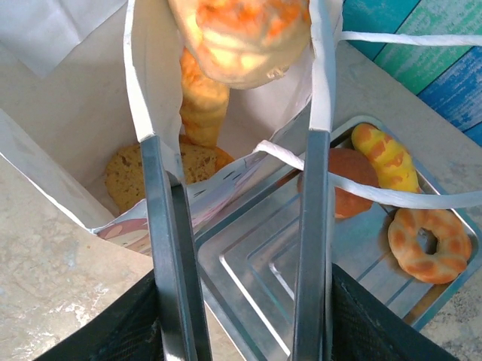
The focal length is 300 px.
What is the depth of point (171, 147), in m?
0.10
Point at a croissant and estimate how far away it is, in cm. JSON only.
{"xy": [202, 106], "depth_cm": 28.4}
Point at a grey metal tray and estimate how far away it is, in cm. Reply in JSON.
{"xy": [256, 271], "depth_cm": 36.3}
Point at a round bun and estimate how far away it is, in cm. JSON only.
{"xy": [352, 164], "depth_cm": 37.5}
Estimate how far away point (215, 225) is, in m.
0.37
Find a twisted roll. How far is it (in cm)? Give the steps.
Position in the image: (384, 158)
Edge pixels: (373, 168), (404, 148)
Span in the image = √((404 − 373)² + (168 − 148)²) = 37 px
Real span ≈ 4.9 cm
Depth = focal length × real span ÷ span in the image = 300 × 4.9 ÷ 37 = 39.7 cm
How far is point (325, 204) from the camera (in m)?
0.08
